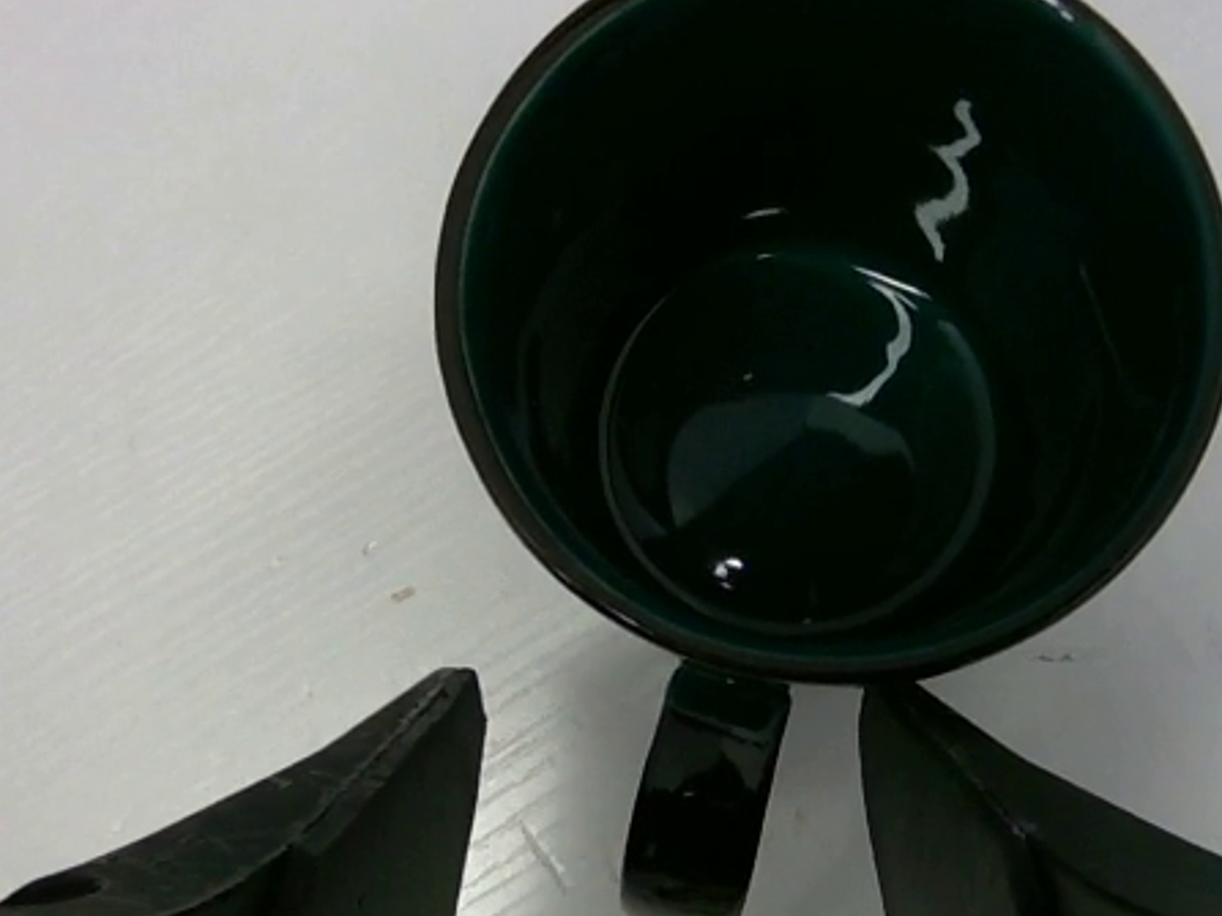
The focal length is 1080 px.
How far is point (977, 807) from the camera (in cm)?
9.3
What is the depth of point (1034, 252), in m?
0.145
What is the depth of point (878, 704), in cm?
13.6
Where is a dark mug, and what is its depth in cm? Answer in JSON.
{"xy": [835, 263], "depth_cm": 16.8}
